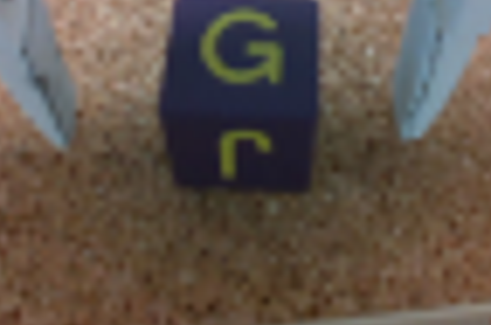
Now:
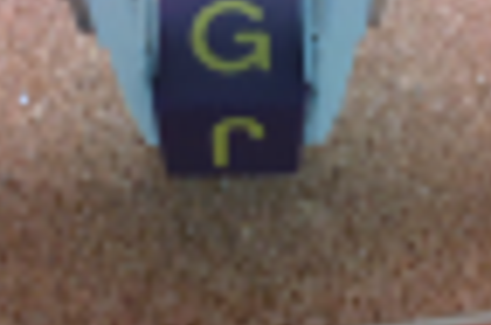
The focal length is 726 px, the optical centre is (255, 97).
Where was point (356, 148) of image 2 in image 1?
[393, 120]
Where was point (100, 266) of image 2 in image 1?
[115, 241]
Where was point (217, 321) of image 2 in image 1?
[239, 301]
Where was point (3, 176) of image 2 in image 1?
[17, 148]
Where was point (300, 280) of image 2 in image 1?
[330, 258]
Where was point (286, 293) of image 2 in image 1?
[315, 272]
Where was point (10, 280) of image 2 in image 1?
[21, 254]
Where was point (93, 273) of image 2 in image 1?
[108, 248]
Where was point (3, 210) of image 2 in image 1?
[16, 183]
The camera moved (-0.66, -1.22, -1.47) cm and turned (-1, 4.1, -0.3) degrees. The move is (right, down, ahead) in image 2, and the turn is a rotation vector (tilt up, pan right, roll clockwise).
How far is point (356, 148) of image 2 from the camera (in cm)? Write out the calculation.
Match in image 1: (393, 120)
Lens distortion: small
With the camera's turn undone = (393, 120) rotated by (1, -4.1, 0.3) degrees = (340, 108)
Parallax in y = 108 - 148 = -40 px
Pixels from centre = 108 - 97 = 11 px
Depth = (focal length × move down - pixels from centre × move ahead) / parallax = (726 × (-1.22) - 11 × (-1.47)) / (-40) = (-885.72 - (-16.17)) / (-40) = -869.55 / (-40) = 21.7 cm
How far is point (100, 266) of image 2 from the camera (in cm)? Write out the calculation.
Match in image 1: (115, 241)
Lens distortion: small
With the camera's turn undone = (115, 241) rotated by (1, -4.1, 0.3) degrees = (60, 229)
Parallax in x = 60 - 100 = -40 px
Pixels from centre = 60 - 255 = -195 px
Depth = (focal length × move right - pixels from centre × move ahead) / parallax = (726 × (-0.66) - (-195) × (-1.47)) / (-40) = (-479.16 - 286.65) / (-40) = -765.81 / (-40) = 19.1 cm
